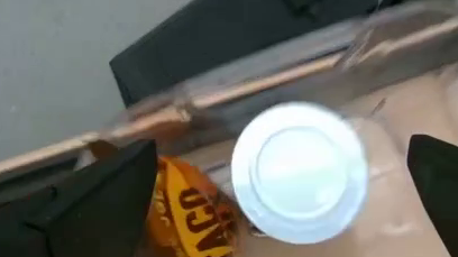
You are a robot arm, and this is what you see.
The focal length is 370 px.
the white-capped seasoning jar @ (300,173) separation from fingertips: 1.7 cm
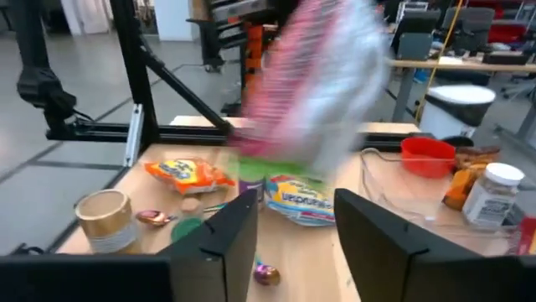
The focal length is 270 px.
the packet @ (318,84) separation from fingertips: 5.3 cm
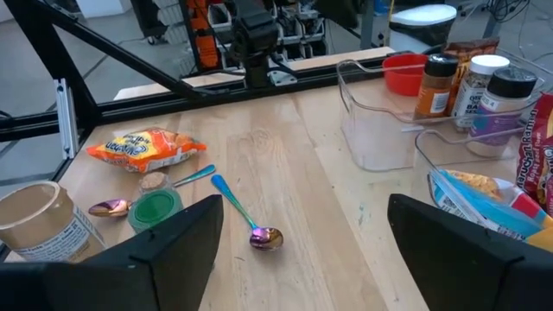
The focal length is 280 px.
the orange snack bag @ (148,149) separation from fingertips: 35.2 cm
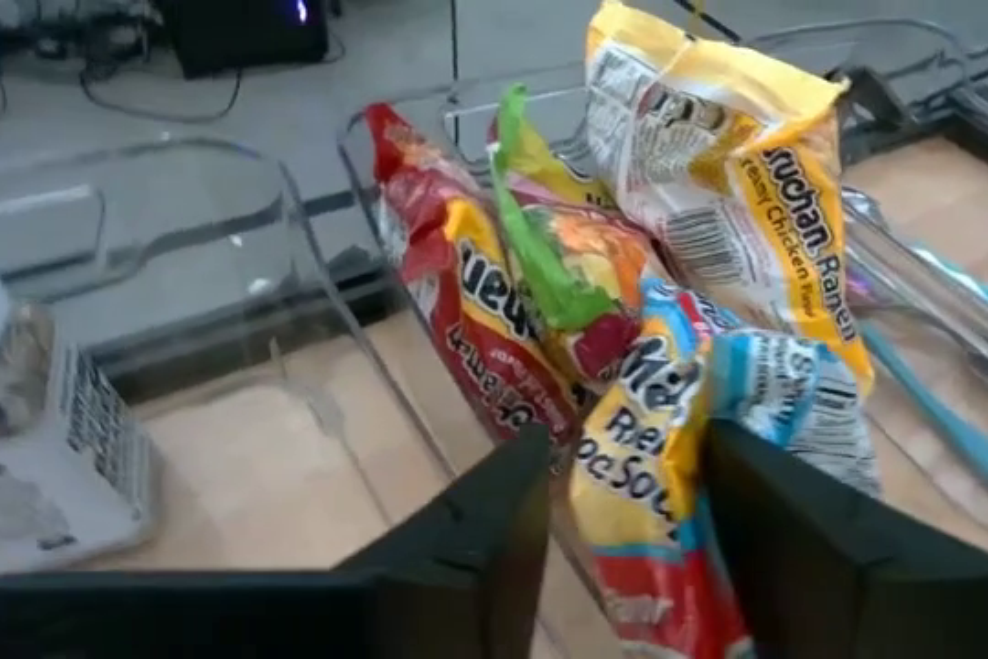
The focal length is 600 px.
the blue-and-white crinkled snack packet @ (782,396) separation from fingertips: 2.9 cm
